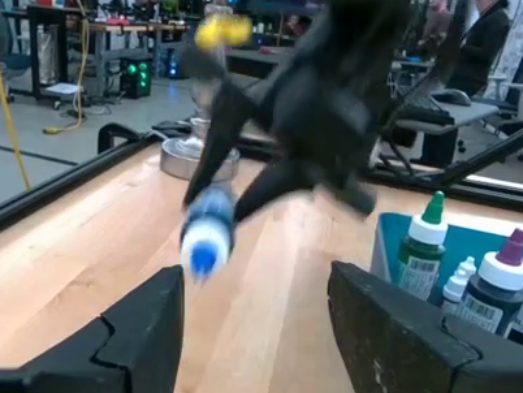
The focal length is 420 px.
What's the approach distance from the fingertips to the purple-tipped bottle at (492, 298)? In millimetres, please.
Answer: roughly 151 mm
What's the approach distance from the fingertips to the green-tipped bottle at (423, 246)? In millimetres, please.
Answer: roughly 200 mm
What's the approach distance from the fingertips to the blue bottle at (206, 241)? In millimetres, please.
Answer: roughly 116 mm
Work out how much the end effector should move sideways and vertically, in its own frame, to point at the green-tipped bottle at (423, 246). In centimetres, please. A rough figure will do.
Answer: right 15 cm / down 9 cm
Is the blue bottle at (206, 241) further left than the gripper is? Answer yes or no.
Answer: yes
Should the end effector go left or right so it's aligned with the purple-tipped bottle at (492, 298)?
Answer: right
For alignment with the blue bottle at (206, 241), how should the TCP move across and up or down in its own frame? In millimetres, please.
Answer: left 15 mm / down 46 mm
